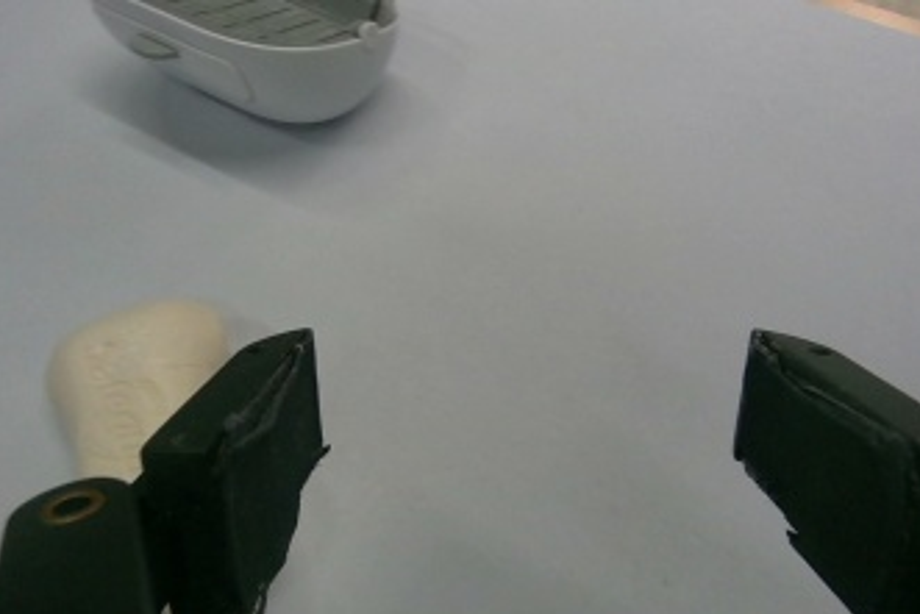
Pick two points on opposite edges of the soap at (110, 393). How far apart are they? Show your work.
Physical size ≈ 5.0 cm
Edge pixels: (72, 444), (182, 301)
Size in the image = √((182 - 72)² + (444 - 301)²) = 180 px
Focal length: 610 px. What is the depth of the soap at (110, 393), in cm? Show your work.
Depth = focal length × physical size / size in the image = 610 × 5.0 / 180 = 16.9 cm
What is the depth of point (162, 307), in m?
0.182
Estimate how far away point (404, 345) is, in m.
0.208
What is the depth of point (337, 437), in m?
0.189
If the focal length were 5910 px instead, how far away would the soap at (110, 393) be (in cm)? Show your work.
Depth = focal length × physical size / size in the image = 5910 × 5.0 / 180 = 164.2 cm
